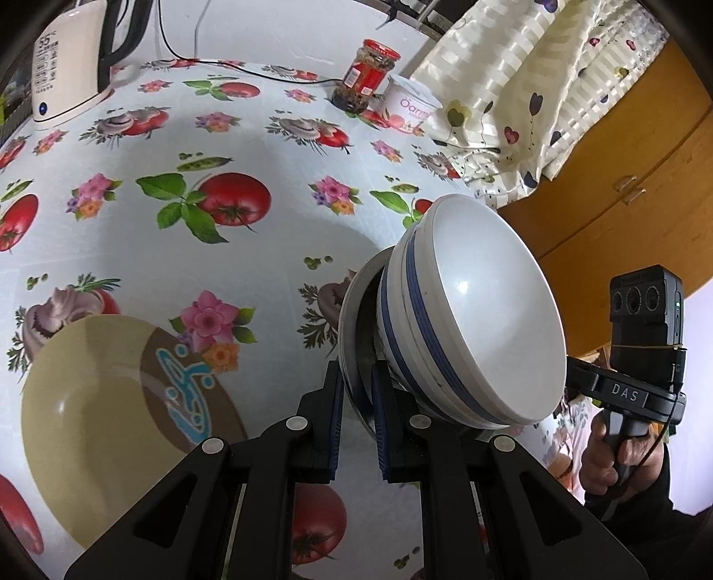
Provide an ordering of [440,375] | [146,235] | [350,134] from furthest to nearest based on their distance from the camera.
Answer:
[350,134] → [146,235] → [440,375]

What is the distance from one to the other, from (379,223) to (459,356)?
222 mm

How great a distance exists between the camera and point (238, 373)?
157mm

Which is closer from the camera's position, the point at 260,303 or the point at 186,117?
the point at 260,303

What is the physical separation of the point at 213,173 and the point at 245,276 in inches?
4.53

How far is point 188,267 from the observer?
0.551ft

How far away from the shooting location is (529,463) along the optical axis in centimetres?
5.3

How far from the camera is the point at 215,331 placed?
16.0 centimetres

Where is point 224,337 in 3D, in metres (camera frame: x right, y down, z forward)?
(-0.084, 0.024, 0.162)

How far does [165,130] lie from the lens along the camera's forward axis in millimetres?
204

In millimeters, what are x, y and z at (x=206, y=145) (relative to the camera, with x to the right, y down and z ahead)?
(-153, -160, 221)

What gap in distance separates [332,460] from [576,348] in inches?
42.01

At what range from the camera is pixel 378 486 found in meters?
0.161

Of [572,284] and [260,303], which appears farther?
[572,284]

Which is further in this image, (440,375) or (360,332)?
(360,332)

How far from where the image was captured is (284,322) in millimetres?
186

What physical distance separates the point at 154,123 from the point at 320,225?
0.243 meters

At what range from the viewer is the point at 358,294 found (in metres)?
0.134

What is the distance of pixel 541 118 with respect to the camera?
0.415 metres

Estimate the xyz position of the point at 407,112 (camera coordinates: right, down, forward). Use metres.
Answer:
(0.094, -0.332, 0.400)

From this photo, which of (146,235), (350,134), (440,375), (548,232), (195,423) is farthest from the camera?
(548,232)

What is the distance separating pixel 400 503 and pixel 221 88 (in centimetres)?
53.1

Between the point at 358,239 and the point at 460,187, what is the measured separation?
0.286 metres
